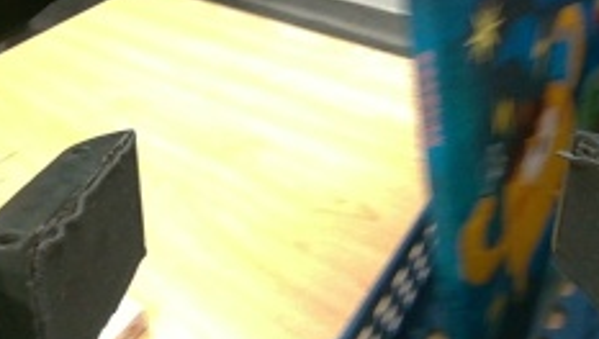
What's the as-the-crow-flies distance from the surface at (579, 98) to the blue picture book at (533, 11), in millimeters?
84mm

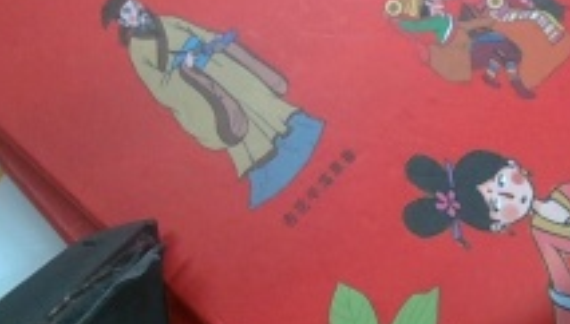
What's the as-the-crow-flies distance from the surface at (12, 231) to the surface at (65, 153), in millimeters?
36mm

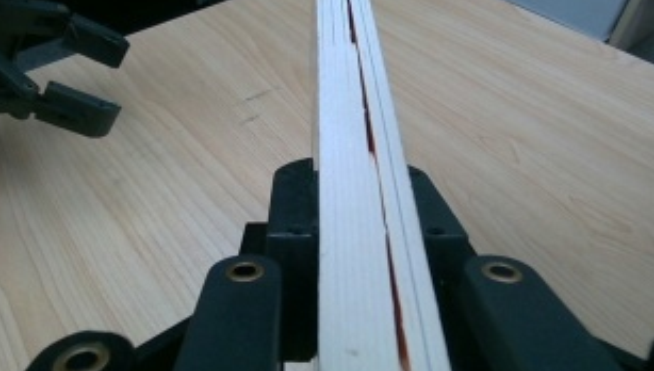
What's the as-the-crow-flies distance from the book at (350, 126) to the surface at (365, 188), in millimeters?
18mm

